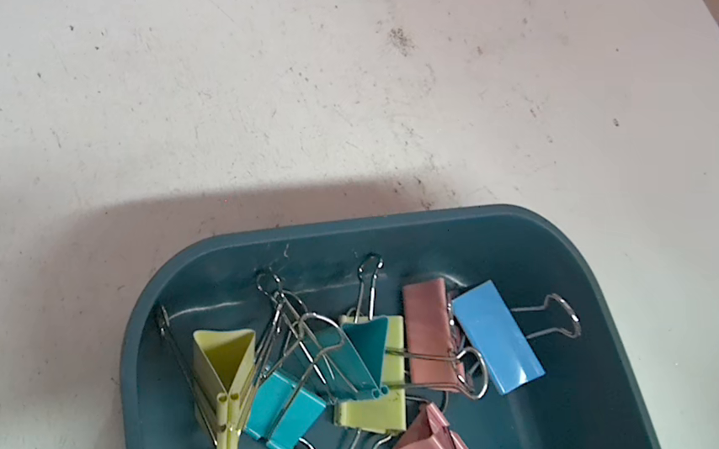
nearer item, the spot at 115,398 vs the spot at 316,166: The spot at 115,398.
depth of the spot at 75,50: 27 cm.
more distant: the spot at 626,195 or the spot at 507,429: The spot at 626,195.
